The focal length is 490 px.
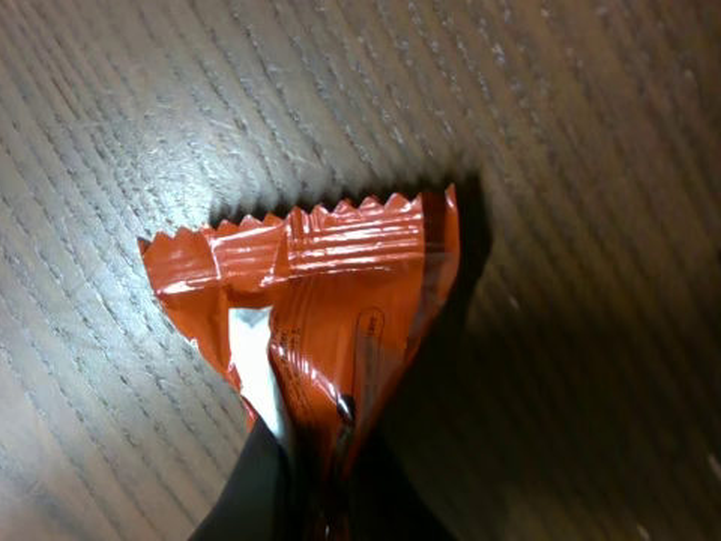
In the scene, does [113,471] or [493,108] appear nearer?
[493,108]

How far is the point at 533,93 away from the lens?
0.241ft

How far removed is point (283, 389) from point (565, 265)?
49mm

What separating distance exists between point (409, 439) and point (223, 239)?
0.168ft

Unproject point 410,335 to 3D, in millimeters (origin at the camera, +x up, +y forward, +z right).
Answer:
(-10, 79, 8)

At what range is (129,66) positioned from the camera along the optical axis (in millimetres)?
80

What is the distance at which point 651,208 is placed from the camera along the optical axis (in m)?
0.076

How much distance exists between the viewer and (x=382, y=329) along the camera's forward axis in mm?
77

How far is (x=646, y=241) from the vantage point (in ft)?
0.255

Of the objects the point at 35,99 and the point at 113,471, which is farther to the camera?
the point at 113,471

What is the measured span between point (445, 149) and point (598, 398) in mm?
50

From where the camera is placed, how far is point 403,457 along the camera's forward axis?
3.77 inches

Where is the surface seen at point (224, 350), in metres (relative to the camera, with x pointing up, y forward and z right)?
(-0.013, 0.080, -0.023)

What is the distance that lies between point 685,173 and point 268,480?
7.2cm

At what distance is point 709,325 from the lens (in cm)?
8.0

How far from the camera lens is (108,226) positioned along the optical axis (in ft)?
0.295

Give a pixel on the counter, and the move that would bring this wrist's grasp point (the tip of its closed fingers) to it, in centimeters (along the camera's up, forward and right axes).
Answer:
[11,179], offset (5.3, -0.4, -5.9)
